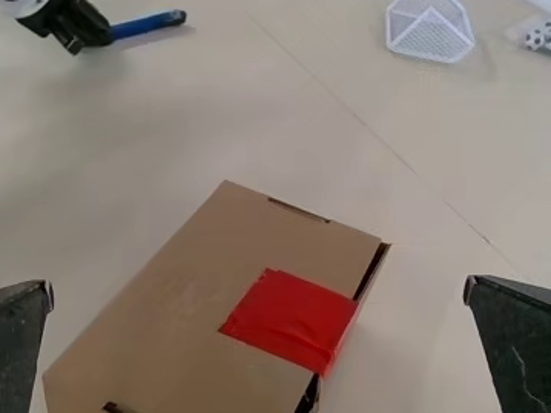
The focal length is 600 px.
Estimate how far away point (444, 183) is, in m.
0.438
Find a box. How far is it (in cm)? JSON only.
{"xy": [181, 398], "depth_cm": 21.4}
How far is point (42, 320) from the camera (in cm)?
10.3
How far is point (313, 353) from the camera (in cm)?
23.1
